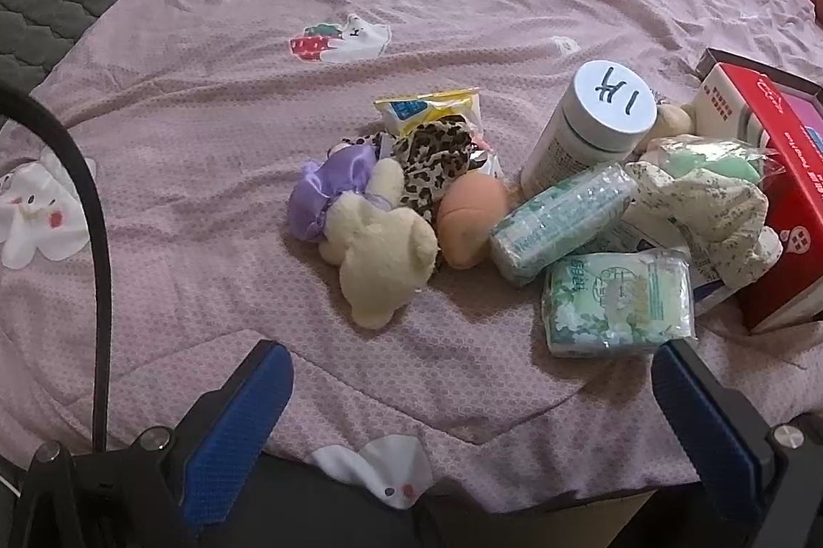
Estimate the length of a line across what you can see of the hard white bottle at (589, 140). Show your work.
True size ≈ 4.6 cm
Edge pixels: (550, 119), (623, 159)
Size in pixels = sqrt((623 - 550)^2 + (159 - 119)^2) = 83 px
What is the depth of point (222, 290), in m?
0.212
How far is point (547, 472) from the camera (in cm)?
21.0
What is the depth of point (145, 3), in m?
0.357
